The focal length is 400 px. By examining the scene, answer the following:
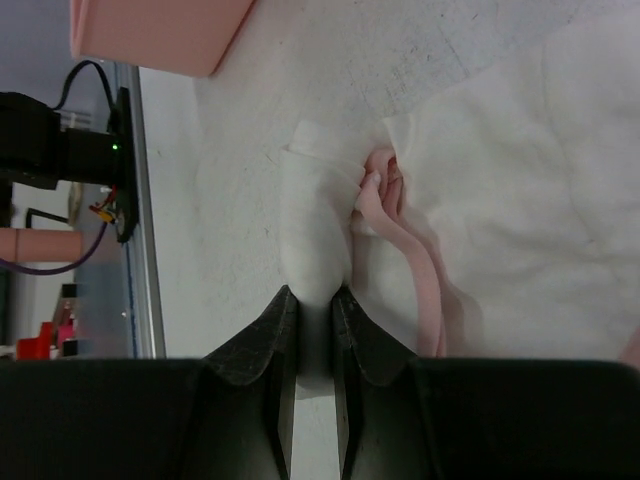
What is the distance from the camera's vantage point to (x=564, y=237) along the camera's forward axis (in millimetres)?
93

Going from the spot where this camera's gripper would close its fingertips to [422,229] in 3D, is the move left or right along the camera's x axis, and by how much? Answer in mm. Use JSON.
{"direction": "right", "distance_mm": 36}

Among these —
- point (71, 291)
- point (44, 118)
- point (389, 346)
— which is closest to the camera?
point (389, 346)

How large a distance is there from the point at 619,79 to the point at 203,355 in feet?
0.850

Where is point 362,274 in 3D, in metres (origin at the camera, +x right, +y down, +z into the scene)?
(0.017, 0.013, 0.146)

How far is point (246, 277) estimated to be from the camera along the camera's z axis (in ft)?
0.731

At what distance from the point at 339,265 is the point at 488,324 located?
0.161 ft

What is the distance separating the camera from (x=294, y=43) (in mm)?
193

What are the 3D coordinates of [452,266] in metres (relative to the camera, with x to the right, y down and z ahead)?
(0.040, 0.008, 0.116)

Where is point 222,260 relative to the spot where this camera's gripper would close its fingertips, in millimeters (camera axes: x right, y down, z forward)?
(-57, -5, 100)

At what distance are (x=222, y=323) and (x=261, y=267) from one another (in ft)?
0.198

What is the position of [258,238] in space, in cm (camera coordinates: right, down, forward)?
(-3.2, 0.0, 21.3)

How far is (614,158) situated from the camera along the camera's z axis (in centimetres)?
8.6

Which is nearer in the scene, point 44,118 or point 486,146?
point 486,146

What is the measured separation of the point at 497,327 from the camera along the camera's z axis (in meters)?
0.105

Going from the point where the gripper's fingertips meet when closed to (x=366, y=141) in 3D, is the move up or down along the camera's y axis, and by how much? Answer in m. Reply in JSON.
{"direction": "up", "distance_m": 0.053}

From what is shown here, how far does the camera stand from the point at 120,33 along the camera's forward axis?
223 millimetres

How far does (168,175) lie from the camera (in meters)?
0.347

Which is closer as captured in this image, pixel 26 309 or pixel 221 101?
pixel 221 101

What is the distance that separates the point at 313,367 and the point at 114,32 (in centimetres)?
21.7

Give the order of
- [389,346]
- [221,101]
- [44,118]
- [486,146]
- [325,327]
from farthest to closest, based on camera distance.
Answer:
[44,118] → [221,101] → [325,327] → [486,146] → [389,346]

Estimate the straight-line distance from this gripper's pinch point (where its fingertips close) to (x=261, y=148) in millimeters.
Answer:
98

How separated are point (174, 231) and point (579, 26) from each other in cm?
30.1

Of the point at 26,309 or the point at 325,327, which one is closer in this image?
the point at 325,327

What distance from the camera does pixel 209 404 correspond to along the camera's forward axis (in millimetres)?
41

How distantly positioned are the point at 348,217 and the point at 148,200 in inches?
12.51

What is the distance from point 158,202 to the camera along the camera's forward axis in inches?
14.54
